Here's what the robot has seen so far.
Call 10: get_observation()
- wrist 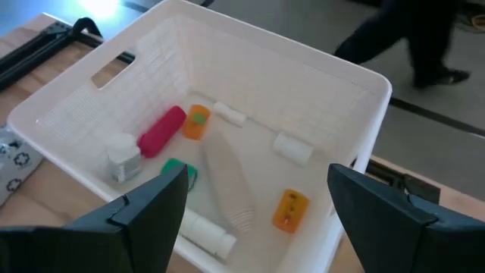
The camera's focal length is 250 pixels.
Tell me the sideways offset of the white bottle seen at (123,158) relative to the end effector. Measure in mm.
209mm left
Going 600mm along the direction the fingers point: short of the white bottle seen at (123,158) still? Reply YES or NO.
NO
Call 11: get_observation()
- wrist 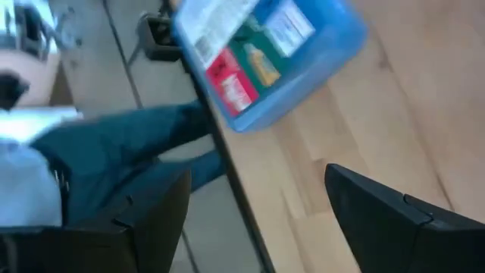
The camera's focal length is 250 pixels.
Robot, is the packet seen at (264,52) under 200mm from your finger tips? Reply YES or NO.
YES
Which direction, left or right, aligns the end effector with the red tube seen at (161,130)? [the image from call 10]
left
